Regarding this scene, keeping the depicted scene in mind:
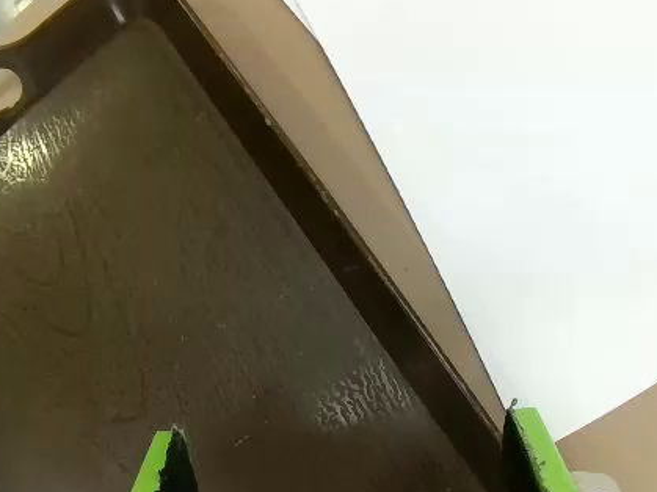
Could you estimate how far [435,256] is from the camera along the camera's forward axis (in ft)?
0.81

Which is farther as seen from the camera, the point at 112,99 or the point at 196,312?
the point at 112,99

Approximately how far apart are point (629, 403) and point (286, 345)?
0.16 meters

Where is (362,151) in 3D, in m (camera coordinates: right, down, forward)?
(0.016, -0.044, 0.260)

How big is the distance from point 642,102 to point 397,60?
124 mm

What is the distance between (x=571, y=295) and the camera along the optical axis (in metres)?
0.23

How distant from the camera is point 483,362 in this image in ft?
0.78

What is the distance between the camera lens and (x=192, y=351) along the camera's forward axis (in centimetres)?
25.2

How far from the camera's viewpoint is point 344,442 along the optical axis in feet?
0.77

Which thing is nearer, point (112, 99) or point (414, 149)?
point (414, 149)

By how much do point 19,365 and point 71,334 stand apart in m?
0.04

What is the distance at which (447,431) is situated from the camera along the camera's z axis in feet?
0.75

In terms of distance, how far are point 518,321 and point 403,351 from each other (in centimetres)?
5.4

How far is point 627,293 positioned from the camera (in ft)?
0.76

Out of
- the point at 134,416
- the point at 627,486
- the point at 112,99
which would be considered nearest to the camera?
the point at 627,486

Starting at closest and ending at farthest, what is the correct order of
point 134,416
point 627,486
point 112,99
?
point 627,486 → point 134,416 → point 112,99

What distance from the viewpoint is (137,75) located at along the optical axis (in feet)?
0.92

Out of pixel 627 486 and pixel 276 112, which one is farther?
pixel 276 112

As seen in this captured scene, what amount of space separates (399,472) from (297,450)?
46mm

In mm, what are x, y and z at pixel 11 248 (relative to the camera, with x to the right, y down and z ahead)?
(-174, 1, 277)

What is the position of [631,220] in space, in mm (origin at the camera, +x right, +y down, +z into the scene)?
(140, -12, 236)

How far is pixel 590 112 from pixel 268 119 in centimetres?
15.2

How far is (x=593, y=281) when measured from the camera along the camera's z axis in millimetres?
235
